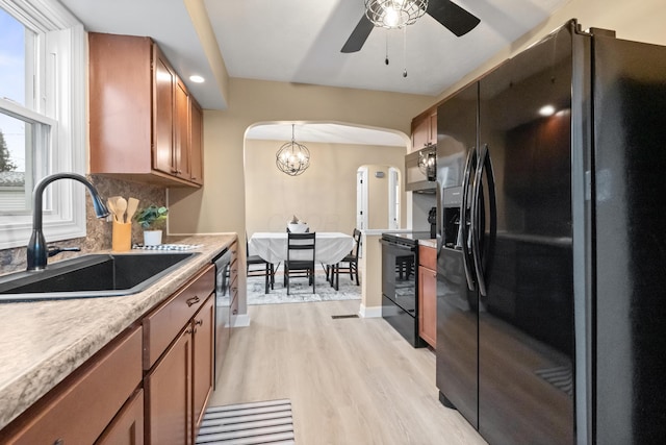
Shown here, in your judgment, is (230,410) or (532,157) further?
(230,410)

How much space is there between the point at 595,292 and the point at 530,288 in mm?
214

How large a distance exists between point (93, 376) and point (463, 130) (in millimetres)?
1783

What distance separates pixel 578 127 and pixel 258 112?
9.43 feet

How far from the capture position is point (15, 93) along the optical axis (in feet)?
4.77

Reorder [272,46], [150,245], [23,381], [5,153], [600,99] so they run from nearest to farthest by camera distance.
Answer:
[23,381]
[600,99]
[5,153]
[150,245]
[272,46]

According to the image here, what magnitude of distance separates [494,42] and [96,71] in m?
2.94

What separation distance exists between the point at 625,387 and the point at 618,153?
2.70 feet

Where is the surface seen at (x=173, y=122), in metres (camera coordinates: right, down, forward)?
(-1.19, -0.74, 2.32)

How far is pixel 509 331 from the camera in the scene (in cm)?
136

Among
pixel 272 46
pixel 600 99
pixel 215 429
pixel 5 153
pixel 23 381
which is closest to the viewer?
pixel 23 381

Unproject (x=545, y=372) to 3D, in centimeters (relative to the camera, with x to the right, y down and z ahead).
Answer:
(82, 57, 120)

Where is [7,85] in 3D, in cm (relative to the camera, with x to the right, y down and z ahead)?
(-146, -61, 140)

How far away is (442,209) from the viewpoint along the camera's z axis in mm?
1864

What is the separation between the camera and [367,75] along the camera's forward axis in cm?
317

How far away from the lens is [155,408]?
3.19 feet

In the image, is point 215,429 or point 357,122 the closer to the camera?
point 215,429

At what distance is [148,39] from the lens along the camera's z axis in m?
1.92

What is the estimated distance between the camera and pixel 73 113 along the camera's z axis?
1759 mm

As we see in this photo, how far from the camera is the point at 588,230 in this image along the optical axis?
1.06 metres

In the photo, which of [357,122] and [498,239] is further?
[357,122]

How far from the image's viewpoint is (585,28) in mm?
2037

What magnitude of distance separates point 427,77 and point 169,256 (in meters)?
2.96
